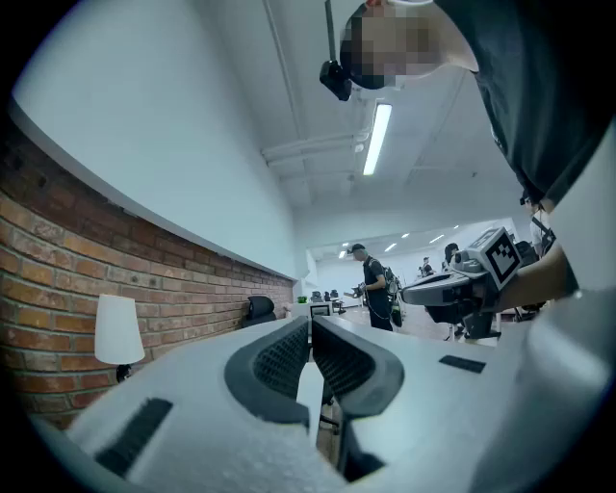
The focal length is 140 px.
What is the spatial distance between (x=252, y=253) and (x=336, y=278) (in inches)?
164.28

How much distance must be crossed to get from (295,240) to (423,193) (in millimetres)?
3530

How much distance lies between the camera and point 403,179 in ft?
9.285

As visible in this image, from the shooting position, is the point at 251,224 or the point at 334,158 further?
the point at 334,158

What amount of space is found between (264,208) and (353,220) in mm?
2233

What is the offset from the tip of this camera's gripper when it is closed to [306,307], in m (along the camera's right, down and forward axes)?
(-0.046, 0.767, 1.840)

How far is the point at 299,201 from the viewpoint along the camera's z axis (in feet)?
10.267

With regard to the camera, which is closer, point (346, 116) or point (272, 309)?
point (272, 309)

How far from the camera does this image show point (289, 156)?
5.877ft

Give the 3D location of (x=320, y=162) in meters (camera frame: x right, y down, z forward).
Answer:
(0.193, -1.437, 2.183)

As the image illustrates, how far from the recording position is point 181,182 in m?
0.483

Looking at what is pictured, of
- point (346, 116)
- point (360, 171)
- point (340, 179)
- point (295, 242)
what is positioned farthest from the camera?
point (295, 242)

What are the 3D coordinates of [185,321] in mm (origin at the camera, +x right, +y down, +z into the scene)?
(-608, 354, 541)

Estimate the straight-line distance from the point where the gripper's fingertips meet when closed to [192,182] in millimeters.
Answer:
813

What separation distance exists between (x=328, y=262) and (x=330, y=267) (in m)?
0.182

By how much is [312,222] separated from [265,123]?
2110 millimetres

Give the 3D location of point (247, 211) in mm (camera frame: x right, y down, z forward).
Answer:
(-511, -315, 1135)

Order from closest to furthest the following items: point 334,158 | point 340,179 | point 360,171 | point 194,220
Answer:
point 194,220 < point 334,158 < point 360,171 < point 340,179

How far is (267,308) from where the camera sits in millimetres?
1212

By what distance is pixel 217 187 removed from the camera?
746 mm

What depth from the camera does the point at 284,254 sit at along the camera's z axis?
2.093 m

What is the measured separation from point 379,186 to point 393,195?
1.345 ft

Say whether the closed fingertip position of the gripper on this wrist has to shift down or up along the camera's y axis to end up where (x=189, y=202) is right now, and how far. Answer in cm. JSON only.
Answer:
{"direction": "up", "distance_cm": 26.5}

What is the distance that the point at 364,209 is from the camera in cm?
318.1

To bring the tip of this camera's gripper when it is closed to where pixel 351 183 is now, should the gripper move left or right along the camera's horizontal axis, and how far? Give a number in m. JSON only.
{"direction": "right", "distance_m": 0.877}

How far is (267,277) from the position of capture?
5.476 feet

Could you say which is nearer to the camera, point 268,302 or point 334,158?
point 268,302
